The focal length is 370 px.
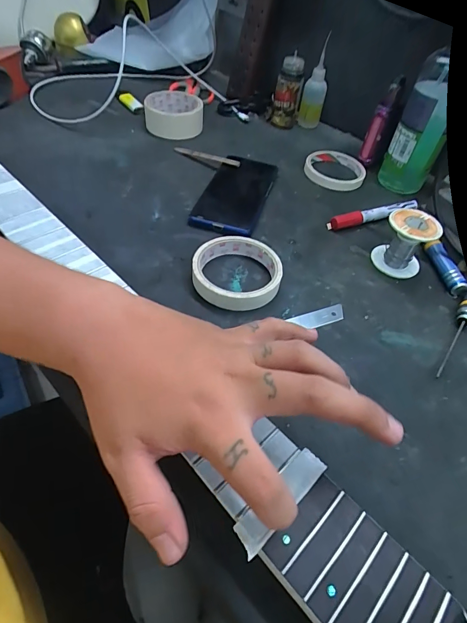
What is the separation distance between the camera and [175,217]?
444mm

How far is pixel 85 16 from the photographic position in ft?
3.003

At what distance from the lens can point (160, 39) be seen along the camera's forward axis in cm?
73.2

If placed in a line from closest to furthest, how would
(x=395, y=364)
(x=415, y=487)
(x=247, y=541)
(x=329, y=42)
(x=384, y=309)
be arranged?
(x=247, y=541) < (x=415, y=487) < (x=395, y=364) < (x=384, y=309) < (x=329, y=42)

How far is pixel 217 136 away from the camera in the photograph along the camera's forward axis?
1.895 ft

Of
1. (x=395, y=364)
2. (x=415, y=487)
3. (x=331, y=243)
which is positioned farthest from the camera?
(x=331, y=243)

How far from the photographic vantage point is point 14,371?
1060 mm

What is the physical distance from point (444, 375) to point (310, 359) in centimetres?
18.0

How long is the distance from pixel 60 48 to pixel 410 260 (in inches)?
30.36

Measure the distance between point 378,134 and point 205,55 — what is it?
0.361m

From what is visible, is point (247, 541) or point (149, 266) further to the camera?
point (149, 266)

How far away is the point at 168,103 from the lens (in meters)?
0.615

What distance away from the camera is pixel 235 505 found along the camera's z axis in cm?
21.6

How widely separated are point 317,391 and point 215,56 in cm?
71.2

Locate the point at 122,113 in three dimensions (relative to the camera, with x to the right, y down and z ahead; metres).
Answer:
(-0.188, -0.333, 0.615)

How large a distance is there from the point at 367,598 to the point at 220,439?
11.7 centimetres

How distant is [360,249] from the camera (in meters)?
0.433

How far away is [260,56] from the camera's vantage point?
640mm

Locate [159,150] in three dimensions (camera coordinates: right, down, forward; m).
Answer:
(-0.112, -0.242, 0.552)

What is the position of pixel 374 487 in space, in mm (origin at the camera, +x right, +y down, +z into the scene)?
(101, 126, 262)

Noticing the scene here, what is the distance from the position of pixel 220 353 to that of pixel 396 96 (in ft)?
1.585

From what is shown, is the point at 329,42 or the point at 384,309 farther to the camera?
the point at 329,42
